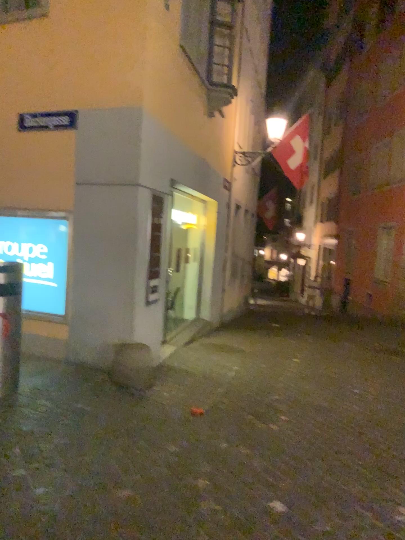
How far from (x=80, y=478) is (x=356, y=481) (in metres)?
1.85

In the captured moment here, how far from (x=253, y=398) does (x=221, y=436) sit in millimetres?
1057

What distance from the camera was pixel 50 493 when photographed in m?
2.68

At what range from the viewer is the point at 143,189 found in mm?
4844

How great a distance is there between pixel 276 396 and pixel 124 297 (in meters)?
1.94

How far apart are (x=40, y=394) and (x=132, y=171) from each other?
7.91ft

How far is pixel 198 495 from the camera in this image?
9.10 ft

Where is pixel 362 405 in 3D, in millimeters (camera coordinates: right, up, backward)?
(1673, -1463, -4680)

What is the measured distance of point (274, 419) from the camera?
413 centimetres

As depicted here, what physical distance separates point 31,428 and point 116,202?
7.95 feet

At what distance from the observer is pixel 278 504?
274cm

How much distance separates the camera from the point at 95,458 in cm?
315

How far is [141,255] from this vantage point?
15.8 feet

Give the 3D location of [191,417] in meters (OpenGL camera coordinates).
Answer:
(-0.09, -1.38, -4.04)

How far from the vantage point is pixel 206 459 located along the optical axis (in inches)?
128

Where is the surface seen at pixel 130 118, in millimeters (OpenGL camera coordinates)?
(-757, 1558, -4812)

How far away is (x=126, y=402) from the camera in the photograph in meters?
4.24
